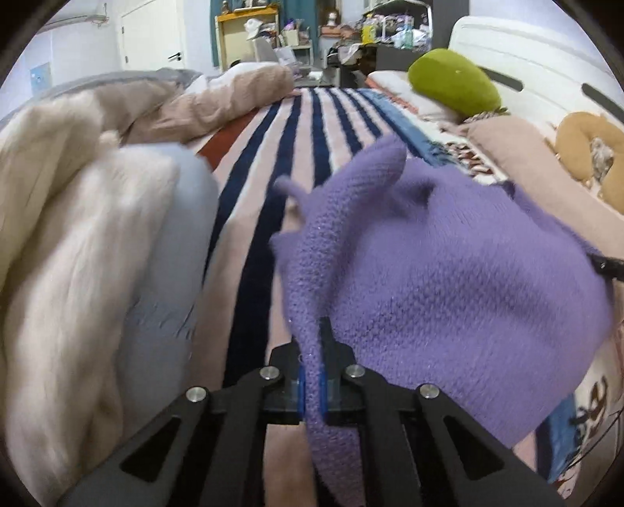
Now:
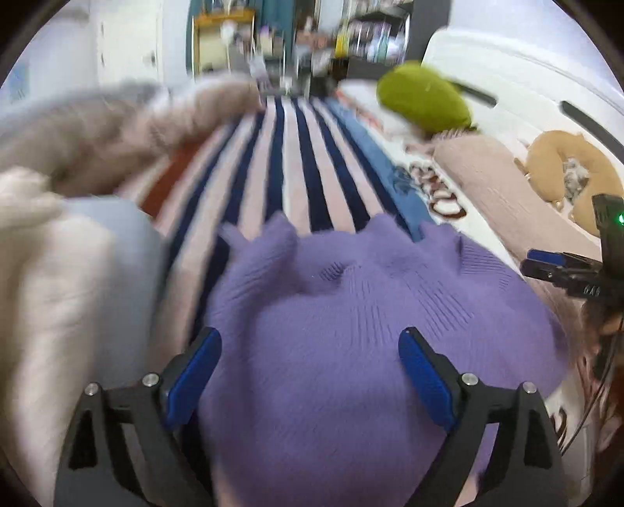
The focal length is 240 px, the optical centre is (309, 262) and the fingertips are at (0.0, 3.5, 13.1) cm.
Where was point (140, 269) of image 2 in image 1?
[198, 209]
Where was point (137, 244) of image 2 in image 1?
[195, 186]
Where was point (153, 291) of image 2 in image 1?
[208, 236]
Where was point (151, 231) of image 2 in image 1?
[208, 178]
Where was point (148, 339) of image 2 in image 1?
[202, 279]
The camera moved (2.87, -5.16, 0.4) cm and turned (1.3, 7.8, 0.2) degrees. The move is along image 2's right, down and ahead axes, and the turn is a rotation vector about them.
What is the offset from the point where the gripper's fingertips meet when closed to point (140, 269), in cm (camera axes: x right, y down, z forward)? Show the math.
In image 1: (198, 209)
Lens distortion: too large to triangulate
Depth ≈ 19.3 cm
Right of the camera ≈ -16.6 cm
Down from the camera ≈ 0.6 cm
From the fingertips = (right, down, depth) − fingertips = (-16.6, 0.6, 19.3) − (0.0, 3.5, 13.1) = (-16.6, -2.9, 6.2) cm
Between the fingers? no
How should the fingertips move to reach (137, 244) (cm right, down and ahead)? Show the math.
In image 1: (195, 186)
Lens distortion: too large to triangulate
Depth ≈ 19.3 cm
Right of the camera ≈ -17.1 cm
Down from the camera ≈ -1.8 cm
From the fingertips = (right, down, depth) − fingertips = (-17.1, -1.8, 19.3) − (0.0, 3.5, 13.1) = (-17.1, -5.3, 6.2) cm
Between the fingers? no
